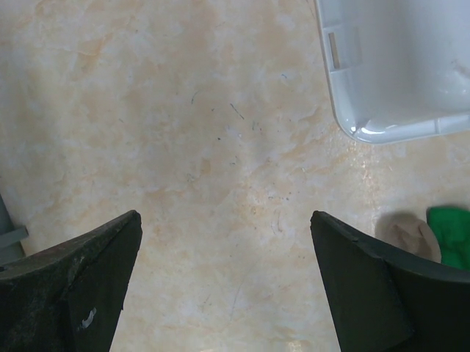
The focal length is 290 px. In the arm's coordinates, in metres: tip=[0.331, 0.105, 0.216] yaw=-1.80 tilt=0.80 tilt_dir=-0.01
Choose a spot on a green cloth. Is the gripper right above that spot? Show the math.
Green cloth: pixel (449, 223)
Where the gripper would land: (267, 178)
Offset right in the picture ≈ 0.194 m
Offset up in the picture ≈ -0.040 m
Picture right, in the arm's axes = (cos(yaw), sin(yaw)) = (cos(-1.80), sin(-1.80)) = (-0.227, -0.974)
Picture up, in the arm's axes = (-sin(yaw), cos(yaw)) = (0.974, -0.227)
Move = offset right · picture right + offset up · picture up = 0.194 · (-0.227, -0.974) + (-0.040) · (0.974, -0.227) = (-0.083, -0.180) m
Target = tip + move = (0.331, 0.105) + (-0.083, -0.180) = (0.248, -0.075) m
Distance to move = √((-0.083)² + (-0.180)²) = 0.198 m
Lined up (within 0.02 m)? 0.198 ≥ 0.02, so no
